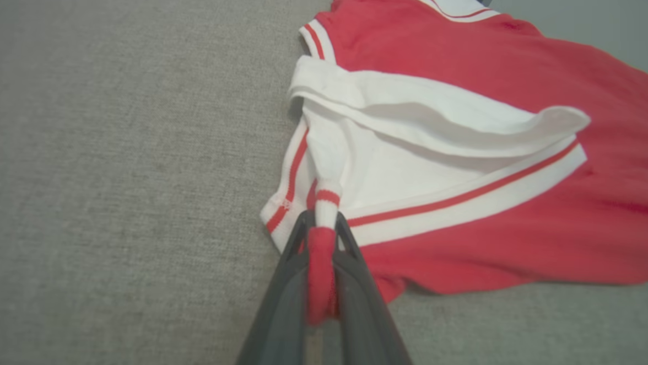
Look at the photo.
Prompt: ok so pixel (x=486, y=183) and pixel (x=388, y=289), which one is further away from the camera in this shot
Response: pixel (x=486, y=183)

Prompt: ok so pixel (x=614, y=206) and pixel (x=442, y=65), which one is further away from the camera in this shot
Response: pixel (x=442, y=65)

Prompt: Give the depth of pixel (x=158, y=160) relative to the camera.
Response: 12 centimetres

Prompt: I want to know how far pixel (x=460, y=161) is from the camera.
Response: 13 centimetres

